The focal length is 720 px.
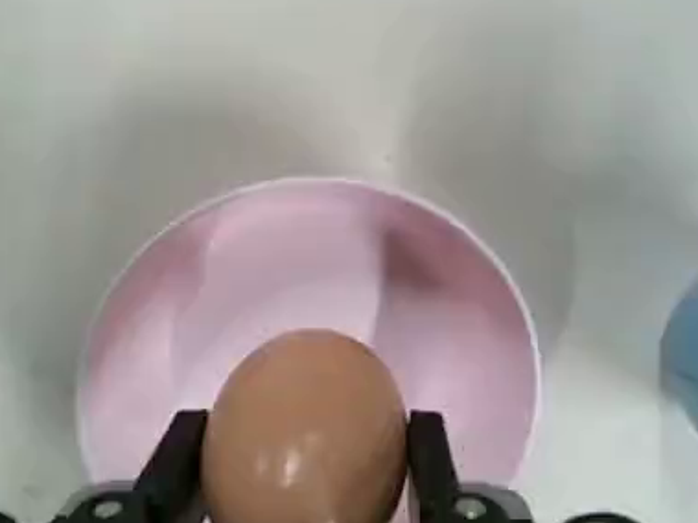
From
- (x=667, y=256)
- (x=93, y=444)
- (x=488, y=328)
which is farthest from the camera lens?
(x=667, y=256)

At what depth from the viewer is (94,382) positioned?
200mm

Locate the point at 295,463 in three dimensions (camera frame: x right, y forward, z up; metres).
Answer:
(-0.010, 0.131, -0.036)

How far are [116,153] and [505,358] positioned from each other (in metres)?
0.13

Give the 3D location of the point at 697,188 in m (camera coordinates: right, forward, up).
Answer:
(0.115, 0.233, 0.024)

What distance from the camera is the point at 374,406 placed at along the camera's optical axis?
141mm

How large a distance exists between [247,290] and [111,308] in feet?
0.13

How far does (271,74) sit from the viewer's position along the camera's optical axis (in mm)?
208

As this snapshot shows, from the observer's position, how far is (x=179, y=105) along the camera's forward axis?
0.21 meters

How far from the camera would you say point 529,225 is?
230 millimetres

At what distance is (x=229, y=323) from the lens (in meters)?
0.22

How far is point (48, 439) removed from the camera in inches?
8.97

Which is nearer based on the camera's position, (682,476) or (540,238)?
(540,238)

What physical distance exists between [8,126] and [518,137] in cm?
15.2

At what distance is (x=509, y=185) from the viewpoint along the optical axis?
225mm

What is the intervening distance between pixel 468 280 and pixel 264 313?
6.3 centimetres

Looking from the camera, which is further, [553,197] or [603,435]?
[603,435]

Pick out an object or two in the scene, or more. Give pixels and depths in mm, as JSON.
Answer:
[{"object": "pink bowl", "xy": [293, 255], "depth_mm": 219}, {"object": "brown egg", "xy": [306, 455], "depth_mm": 131}]
